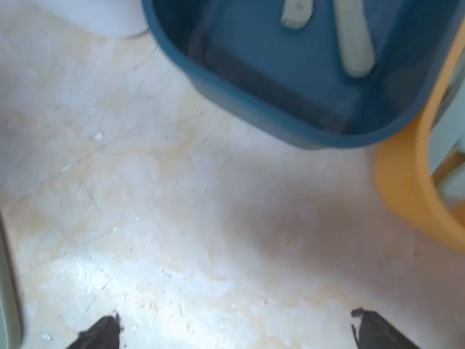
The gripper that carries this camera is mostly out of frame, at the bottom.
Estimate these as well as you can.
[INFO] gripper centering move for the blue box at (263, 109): Right: 14 mm / up: 67 mm
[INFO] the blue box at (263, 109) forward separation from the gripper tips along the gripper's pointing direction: 71 mm
